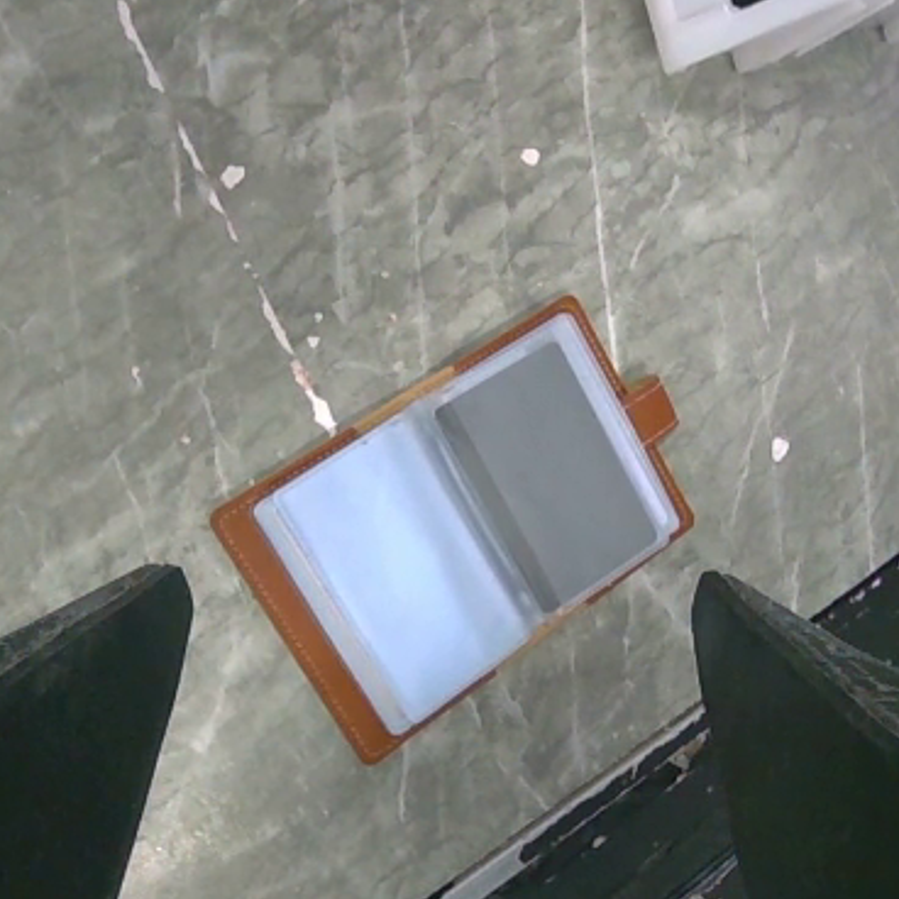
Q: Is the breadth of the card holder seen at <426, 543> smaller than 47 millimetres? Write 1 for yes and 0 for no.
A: 0
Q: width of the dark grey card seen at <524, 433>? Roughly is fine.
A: 53 millimetres
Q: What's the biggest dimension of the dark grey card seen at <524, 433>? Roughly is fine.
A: 85 millimetres
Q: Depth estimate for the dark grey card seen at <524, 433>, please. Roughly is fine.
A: 343 millimetres
